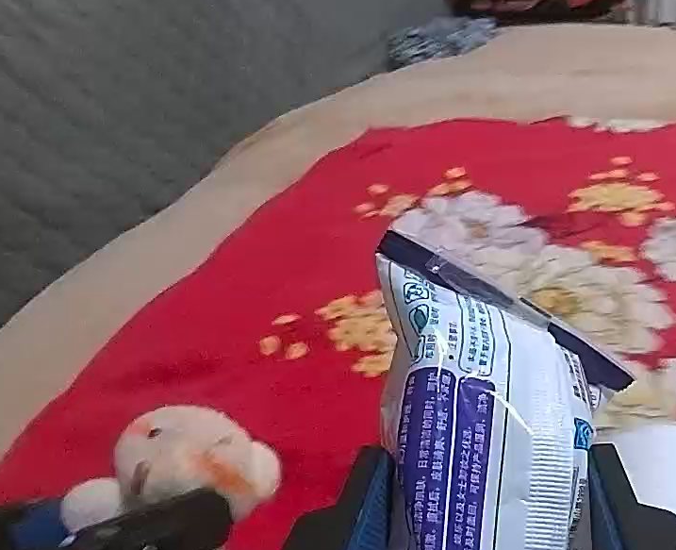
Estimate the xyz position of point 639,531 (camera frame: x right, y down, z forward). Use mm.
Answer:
(46, 41, 77)

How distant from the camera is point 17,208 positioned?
61.5 centimetres

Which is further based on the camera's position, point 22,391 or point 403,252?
point 22,391

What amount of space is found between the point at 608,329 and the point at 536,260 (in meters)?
0.114

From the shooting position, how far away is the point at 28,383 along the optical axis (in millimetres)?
451

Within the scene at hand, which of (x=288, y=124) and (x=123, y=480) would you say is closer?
(x=123, y=480)

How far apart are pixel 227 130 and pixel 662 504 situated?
89.8 cm

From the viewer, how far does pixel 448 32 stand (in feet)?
4.777

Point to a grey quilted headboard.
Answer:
(29,41)

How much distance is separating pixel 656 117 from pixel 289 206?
518 millimetres

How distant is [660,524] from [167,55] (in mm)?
900

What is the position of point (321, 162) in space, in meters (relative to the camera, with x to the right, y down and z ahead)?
(-0.023, -0.140, 0.729)

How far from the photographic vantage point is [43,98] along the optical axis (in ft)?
2.127

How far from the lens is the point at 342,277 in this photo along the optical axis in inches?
18.69

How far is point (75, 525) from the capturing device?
169 mm

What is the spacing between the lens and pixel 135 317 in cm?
48.8

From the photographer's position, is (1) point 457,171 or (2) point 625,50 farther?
(2) point 625,50

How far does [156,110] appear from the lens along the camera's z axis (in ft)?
2.670
